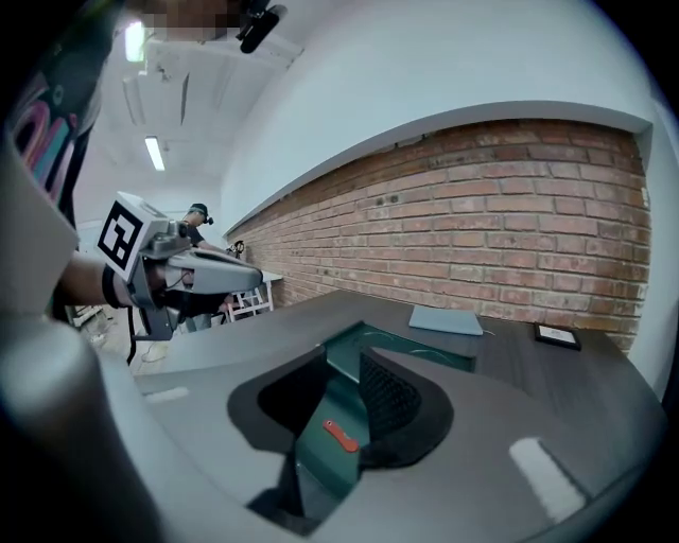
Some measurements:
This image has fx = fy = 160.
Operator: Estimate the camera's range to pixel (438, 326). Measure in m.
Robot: Approx. 0.42m
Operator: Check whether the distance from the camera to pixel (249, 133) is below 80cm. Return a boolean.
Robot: False
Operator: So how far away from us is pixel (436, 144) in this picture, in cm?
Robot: Approx. 45cm
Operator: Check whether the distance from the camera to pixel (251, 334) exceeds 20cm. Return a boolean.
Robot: True
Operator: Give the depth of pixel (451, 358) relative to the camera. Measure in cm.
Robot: Approx. 21cm
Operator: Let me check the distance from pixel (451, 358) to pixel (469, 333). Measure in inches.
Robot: Approx. 9in
